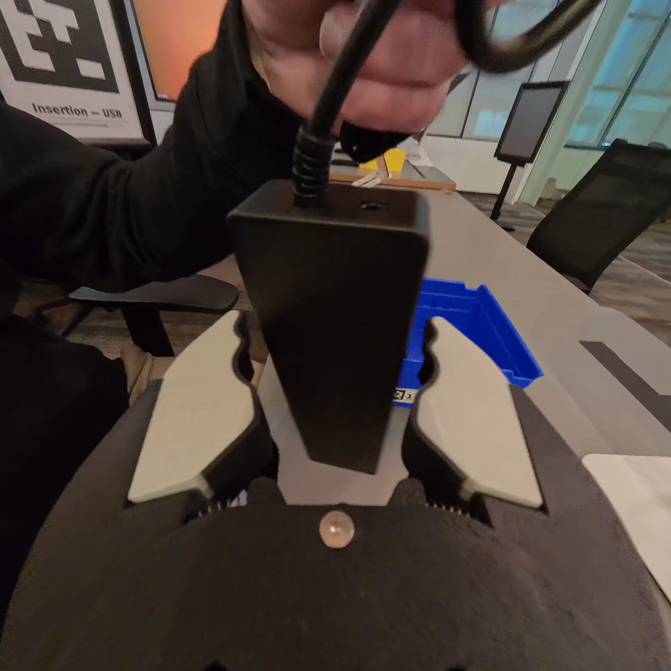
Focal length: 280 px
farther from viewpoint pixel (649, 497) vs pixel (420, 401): Pixel (649, 497)
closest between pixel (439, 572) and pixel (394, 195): Pixel (439, 572)
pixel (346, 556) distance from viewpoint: 4.6 cm
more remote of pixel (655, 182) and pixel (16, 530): Pixel (655, 182)
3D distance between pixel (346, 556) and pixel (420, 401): 4.4 cm
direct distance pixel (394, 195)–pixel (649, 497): 45.7 cm
